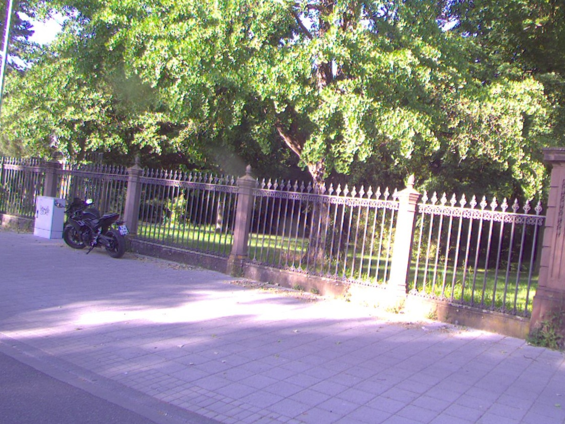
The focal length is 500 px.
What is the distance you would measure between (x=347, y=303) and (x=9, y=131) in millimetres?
16273

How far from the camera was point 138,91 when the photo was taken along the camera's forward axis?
42.1 ft

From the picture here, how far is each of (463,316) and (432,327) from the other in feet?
1.97

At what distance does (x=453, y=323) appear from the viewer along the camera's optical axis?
752cm

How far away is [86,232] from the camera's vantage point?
1177cm

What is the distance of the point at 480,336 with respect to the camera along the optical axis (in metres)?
6.95

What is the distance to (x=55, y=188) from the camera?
49.6 feet

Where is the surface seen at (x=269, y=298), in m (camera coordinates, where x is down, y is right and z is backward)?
(1.42, -0.20, -8.52)

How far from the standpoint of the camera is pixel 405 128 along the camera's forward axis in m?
8.64

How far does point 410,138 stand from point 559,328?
382 centimetres

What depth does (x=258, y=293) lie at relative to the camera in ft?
29.2

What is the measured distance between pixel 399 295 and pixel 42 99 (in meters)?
14.4

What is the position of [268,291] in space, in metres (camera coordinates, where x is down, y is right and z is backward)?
(1.39, -0.23, -9.07)

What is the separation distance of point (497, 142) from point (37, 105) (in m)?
14.3

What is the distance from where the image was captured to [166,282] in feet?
30.3

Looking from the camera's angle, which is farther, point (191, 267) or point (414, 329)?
point (191, 267)

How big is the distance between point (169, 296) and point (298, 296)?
2.18 m

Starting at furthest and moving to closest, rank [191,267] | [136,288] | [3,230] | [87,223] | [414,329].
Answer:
[3,230] → [87,223] → [191,267] → [136,288] → [414,329]

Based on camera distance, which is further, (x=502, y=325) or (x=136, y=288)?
(x=136, y=288)

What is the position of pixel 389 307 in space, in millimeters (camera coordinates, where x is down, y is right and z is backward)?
(1525, 1781, -8115)

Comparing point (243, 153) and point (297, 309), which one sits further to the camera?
point (243, 153)

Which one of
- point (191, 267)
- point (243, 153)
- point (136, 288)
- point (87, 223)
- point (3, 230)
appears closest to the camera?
point (136, 288)

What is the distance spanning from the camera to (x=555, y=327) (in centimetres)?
644
